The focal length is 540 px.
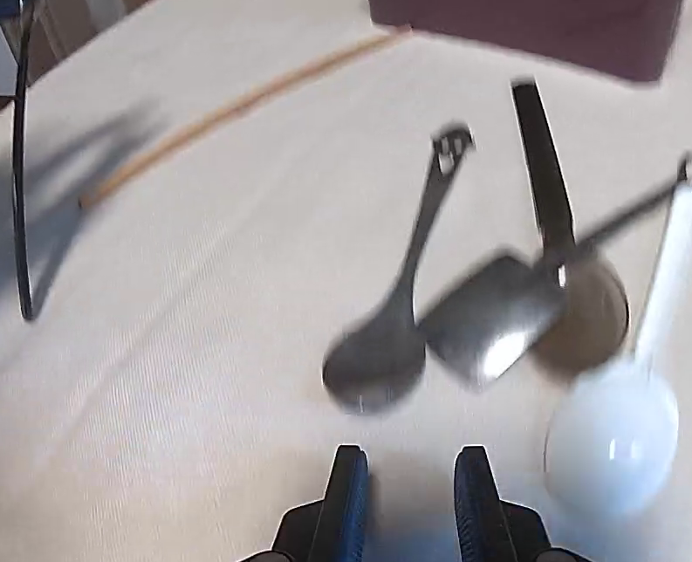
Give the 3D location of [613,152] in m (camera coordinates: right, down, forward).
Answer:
(0.111, -0.057, 0.203)

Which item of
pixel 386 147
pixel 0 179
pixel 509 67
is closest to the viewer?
pixel 386 147

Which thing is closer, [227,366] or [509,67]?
[227,366]

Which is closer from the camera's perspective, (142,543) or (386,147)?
(142,543)

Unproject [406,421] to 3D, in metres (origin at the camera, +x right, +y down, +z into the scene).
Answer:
(0.016, 0.038, 0.143)

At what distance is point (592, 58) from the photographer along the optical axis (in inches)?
9.45

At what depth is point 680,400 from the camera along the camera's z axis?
13.1 centimetres

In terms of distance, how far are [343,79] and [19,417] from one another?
216 millimetres

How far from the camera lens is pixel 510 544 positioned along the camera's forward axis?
0.08 metres

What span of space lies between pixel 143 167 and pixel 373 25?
167 millimetres

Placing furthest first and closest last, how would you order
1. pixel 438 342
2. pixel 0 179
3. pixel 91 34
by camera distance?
pixel 91 34, pixel 0 179, pixel 438 342

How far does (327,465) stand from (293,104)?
18.3 centimetres

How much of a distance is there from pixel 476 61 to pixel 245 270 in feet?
0.56

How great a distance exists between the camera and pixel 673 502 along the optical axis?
0.371 feet

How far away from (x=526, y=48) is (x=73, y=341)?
25.8cm

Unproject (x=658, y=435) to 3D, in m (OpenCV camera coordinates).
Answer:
(0.085, 0.041, 0.125)

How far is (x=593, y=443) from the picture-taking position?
12.7 centimetres

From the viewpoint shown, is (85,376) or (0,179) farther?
(0,179)

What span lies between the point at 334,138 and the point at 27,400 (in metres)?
0.17

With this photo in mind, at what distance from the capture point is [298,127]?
0.24 meters

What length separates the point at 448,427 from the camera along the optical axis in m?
0.14

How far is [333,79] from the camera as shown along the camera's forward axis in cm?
26.9

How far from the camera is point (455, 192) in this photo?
0.20 m
